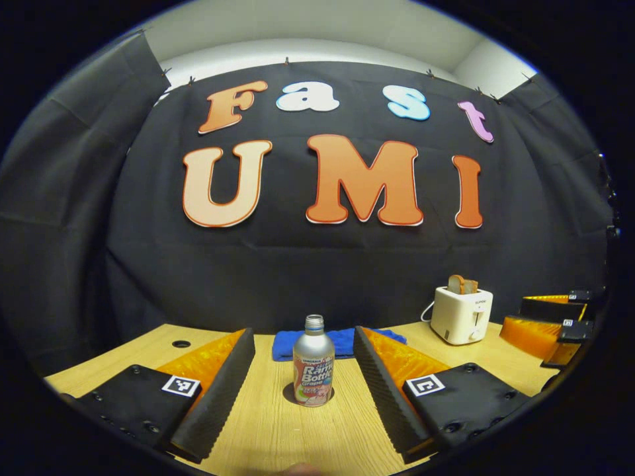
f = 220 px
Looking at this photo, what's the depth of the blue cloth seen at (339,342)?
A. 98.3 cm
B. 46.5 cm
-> B. 46.5 cm
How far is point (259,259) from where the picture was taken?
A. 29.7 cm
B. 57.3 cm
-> B. 57.3 cm
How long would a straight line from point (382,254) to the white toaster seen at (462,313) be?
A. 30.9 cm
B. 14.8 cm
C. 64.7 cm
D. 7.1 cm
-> A. 30.9 cm
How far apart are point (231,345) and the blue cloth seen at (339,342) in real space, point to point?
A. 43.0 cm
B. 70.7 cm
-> A. 43.0 cm
